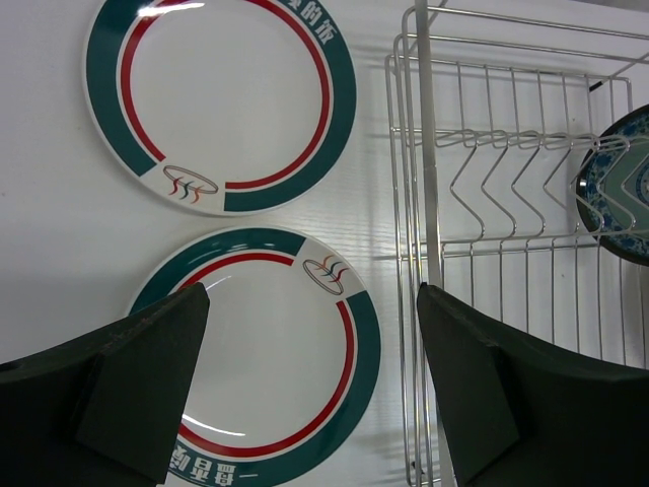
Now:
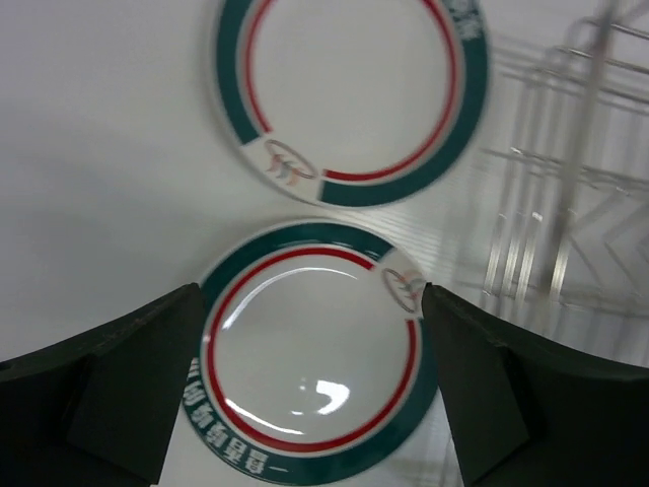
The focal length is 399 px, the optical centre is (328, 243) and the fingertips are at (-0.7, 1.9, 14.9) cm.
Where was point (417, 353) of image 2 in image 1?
[354, 331]
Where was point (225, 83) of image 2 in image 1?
[108, 125]
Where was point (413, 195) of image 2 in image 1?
[311, 187]
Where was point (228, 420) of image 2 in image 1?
[188, 441]
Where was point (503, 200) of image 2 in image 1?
[394, 175]
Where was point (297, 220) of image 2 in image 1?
[208, 234]
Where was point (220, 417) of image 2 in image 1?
[179, 441]
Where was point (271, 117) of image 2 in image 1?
[161, 146]
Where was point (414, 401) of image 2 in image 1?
[361, 376]
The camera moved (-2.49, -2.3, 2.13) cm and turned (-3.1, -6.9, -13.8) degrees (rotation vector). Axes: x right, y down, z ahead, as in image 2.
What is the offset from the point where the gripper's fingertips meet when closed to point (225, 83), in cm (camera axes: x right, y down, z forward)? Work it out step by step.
In image 1: (108, 125)
Lens distortion: small
With the camera's turn undone = (108, 125) rotated by (3.1, 6.9, 13.8) degrees = (198, 66)
Disparity in x = 198 - 225 = -27 px
Pixels from centre = 198 - 328 = -130 px
Depth = (focal length * move right - pixels from centre * move ahead) / disparity = (399 * (-2.49) - (-130) * 2.13) / (-27) = (-993.51 - (-276.9)) / (-27) = -716.61 / (-27) = 26.5 cm
Right of the camera = (x - centre x) * depth / focal length = (225 - 328) * 26.5 / 399 = -6.8 cm
Down from the camera = (y - centre y) * depth / focal length = (83 - 243) * 26.5 / 399 = -10.6 cm
Offset = (right, down, depth) - fingertips = (-6.8, -10.6, 26.5) - (-0.7, 1.9, 14.9) = (-6.1, -12.5, 11.6) cm
If I closed now, would that point be between the fingertips? no
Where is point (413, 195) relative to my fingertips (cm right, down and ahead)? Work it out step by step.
In image 1: (311, 187)
Lens distortion: small
With the camera's turn undone = (311, 187) rotated by (3.1, 6.9, 13.8) degrees = (375, 168)
Disparity in x = 375 - 413 = -38 px
Pixels from centre = 375 - 328 = 47 px
Depth = (focal length * move right - pixels from centre * move ahead) / disparity = (399 * (-2.49) - 47 * 2.13) / (-38) = (-993.51 - 100.11) / (-38) = -1093.62 / (-38) = 28.8 cm
Right of the camera = (x - centre x) * depth / focal length = (413 - 328) * 28.8 / 399 = 6.1 cm
Down from the camera = (y - centre y) * depth / focal length = (195 - 243) * 28.8 / 399 = -3.5 cm
Offset = (right, down, depth) - fingertips = (6.1, -3.5, 28.8) - (-0.7, 1.9, 14.9) = (6.8, -5.4, 13.9) cm
If I closed now, would that point be between the fingertips? no
